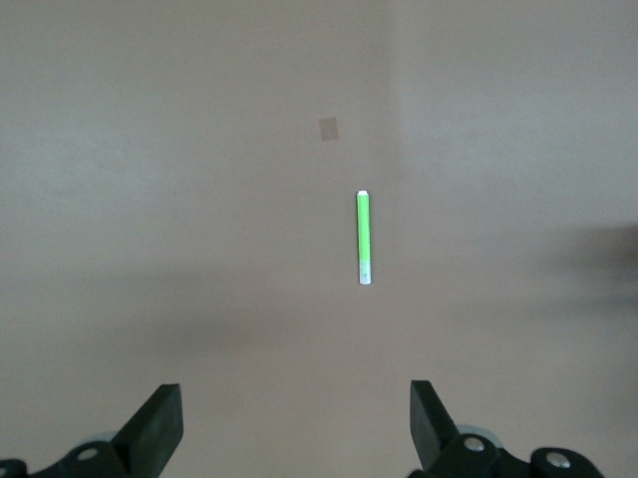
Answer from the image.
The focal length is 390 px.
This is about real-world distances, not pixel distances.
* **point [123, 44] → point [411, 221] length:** 47 centimeters
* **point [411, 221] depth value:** 55 centimeters
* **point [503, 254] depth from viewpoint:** 55 centimeters
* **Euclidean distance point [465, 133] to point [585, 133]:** 17 centimeters
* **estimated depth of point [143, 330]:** 57 centimeters
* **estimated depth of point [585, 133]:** 53 centimeters
